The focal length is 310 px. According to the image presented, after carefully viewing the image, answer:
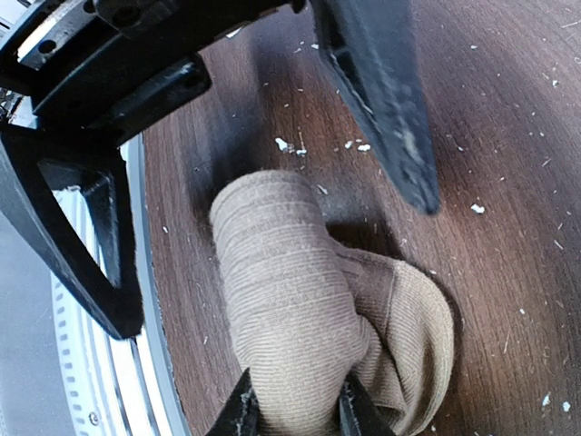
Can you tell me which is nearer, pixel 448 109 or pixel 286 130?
pixel 448 109

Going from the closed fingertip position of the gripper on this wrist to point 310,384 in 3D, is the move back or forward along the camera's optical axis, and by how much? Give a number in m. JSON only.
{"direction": "back", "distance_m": 0.027}

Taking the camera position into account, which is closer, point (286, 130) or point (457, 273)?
point (457, 273)

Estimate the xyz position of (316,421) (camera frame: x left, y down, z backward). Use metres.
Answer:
(-0.005, 0.051, -0.064)

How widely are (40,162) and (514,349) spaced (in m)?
0.163

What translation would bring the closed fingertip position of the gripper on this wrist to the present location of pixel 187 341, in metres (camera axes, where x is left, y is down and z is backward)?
(0.054, 0.007, -0.043)

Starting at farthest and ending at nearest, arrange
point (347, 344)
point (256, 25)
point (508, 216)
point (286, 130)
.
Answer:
1. point (256, 25)
2. point (286, 130)
3. point (508, 216)
4. point (347, 344)

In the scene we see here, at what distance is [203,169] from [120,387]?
0.144 m

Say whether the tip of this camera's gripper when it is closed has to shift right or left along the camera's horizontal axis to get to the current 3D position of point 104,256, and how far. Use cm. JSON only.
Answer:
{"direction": "left", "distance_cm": 6.7}

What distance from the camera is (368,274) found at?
9.9 cm

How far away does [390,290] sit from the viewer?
0.095 m

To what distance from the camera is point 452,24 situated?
0.369 feet

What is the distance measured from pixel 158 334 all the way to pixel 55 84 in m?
0.129

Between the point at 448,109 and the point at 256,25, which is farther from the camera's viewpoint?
the point at 256,25

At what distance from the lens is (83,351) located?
16.9 cm

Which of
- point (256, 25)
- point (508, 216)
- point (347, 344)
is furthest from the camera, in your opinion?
point (256, 25)

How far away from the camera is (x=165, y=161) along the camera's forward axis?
0.168 metres

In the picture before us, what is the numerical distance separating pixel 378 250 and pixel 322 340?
0.049 m

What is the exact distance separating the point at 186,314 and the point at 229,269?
7.7 centimetres

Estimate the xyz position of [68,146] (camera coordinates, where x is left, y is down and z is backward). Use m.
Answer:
(0.077, -0.023, -0.084)

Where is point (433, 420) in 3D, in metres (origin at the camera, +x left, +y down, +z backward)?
(-0.049, 0.073, -0.086)

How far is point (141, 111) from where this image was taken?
10.1 centimetres

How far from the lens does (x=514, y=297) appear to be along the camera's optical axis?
8.4 cm

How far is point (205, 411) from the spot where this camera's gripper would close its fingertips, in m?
0.067

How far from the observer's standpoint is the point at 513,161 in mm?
93

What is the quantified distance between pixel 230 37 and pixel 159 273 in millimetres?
148

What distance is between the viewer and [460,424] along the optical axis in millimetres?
81
